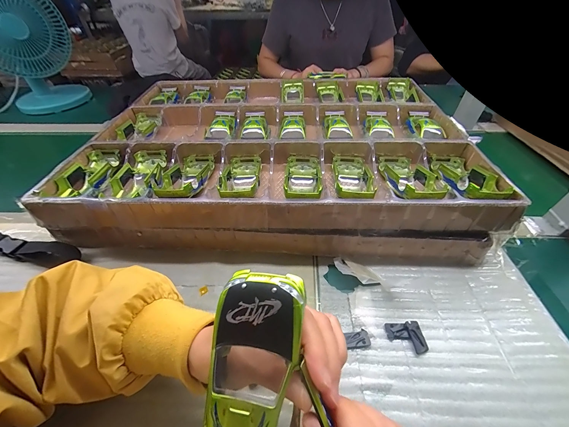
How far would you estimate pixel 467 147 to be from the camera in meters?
0.397

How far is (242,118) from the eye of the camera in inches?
20.15

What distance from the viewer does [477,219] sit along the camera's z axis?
30.7cm

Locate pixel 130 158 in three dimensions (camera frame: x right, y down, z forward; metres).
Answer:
(-0.261, -0.094, 0.413)

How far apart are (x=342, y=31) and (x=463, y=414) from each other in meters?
1.023

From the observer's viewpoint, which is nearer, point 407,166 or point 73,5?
point 407,166

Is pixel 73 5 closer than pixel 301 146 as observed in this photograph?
No

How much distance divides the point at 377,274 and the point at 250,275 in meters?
0.245

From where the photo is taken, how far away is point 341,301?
0.318 meters

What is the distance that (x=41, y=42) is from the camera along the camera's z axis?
661 millimetres

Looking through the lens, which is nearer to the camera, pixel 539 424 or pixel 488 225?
pixel 539 424

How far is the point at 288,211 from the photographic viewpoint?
31.2cm

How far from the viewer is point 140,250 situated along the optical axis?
1.282 ft

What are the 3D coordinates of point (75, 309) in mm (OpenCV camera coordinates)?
(-192, 88, 224)

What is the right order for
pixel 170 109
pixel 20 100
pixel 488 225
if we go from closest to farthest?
pixel 488 225
pixel 170 109
pixel 20 100

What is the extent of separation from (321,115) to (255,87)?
211mm

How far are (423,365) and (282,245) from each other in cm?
21.3

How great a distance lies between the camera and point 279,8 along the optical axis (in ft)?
2.718

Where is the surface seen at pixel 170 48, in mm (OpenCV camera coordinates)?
(-730, -1057, 1566)

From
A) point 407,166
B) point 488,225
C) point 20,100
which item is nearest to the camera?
point 488,225

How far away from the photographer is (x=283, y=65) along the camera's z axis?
0.972 meters

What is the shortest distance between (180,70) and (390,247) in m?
1.790

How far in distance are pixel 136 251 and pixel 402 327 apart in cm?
39.8
